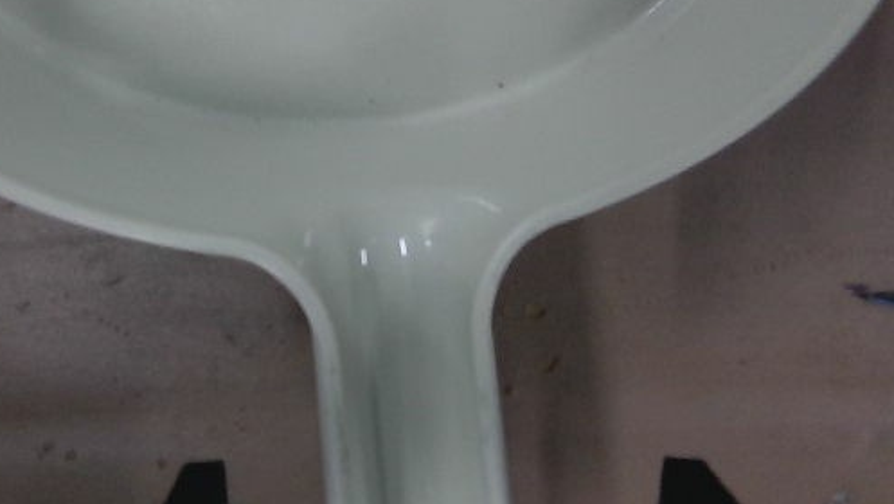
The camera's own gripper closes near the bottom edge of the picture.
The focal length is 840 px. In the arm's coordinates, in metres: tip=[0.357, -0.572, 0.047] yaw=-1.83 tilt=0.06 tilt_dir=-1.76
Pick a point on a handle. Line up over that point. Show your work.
Handle: pixel (402, 314)
Where the gripper would land: (441, 490)
Offset right in the image ≈ -0.009 m
Offset up in the image ≈ 0.040 m
Image right, in the arm's axes = (cos(yaw), sin(yaw)) = (cos(-1.83), sin(-1.83)) = (-0.256, -0.967)
Image up, in the arm's axes = (-sin(yaw), cos(yaw)) = (0.967, -0.256)
Move = offset right · image right + offset up · image up = -0.009 · (-0.256, -0.967) + 0.040 · (0.967, -0.256) = (0.041, -0.002) m
New position = tip + move = (0.357, -0.572) + (0.041, -0.002) = (0.398, -0.574) m
Length of the move = √(0.041² + (-0.002)²) = 0.041 m
Lined up to begin with (within 0.02 m)? 0.041 ≥ 0.02, so no
